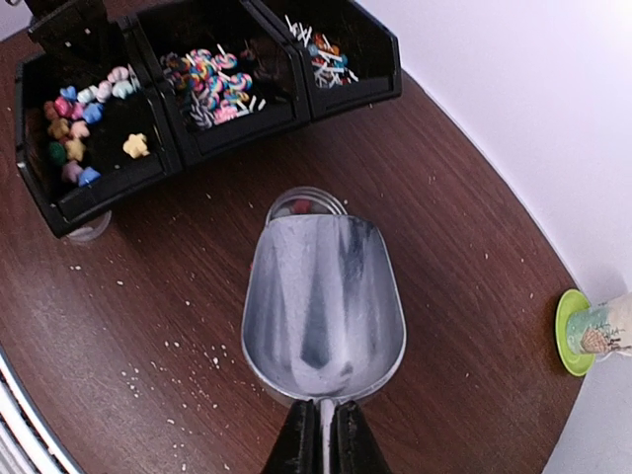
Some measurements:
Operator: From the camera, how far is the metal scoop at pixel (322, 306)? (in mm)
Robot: Roughly 122 millimetres from the viewpoint.
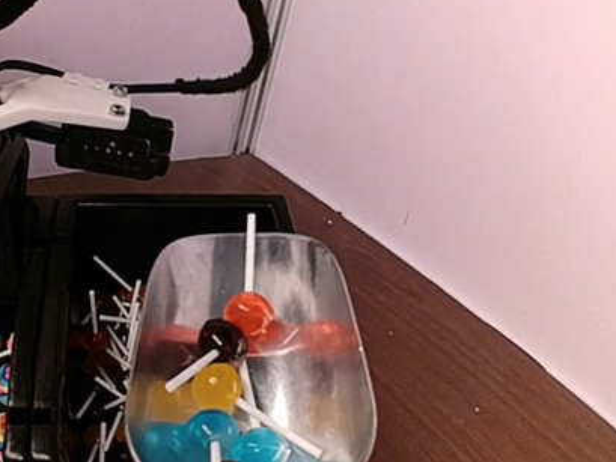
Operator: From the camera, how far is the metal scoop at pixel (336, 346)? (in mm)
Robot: Roughly 133 millimetres from the viewpoint.
